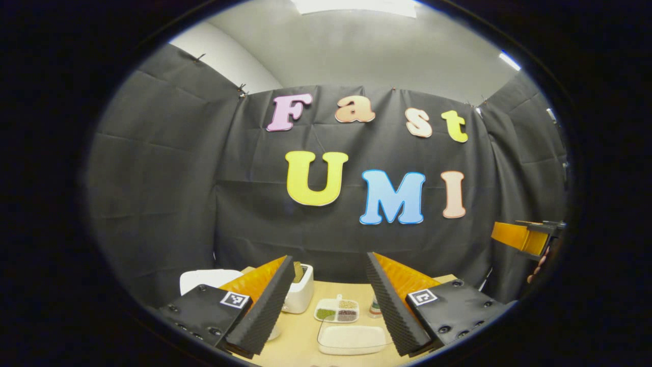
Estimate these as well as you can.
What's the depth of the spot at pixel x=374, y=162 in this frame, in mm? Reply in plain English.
Seen from the camera, the spot at pixel x=374, y=162 lies at a depth of 870 mm.
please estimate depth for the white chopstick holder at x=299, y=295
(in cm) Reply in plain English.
Along the camera's viewing axis, the white chopstick holder at x=299, y=295 is 43.8 cm out.
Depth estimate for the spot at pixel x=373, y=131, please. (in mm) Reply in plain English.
The z-distance from the camera to the spot at pixel x=373, y=131 is 900 mm.
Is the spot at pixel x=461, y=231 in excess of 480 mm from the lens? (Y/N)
Y.
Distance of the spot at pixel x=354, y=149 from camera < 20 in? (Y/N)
N.
